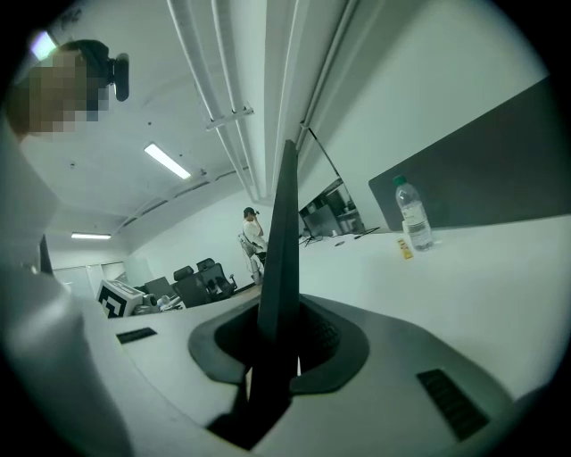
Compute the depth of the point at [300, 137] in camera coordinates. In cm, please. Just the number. 127.6
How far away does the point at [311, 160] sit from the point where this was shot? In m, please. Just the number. 1.379
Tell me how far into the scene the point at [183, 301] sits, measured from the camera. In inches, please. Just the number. 66.7
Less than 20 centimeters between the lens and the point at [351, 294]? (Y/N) N
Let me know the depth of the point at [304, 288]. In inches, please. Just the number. 19.2
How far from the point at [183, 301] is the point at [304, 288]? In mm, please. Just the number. 2288
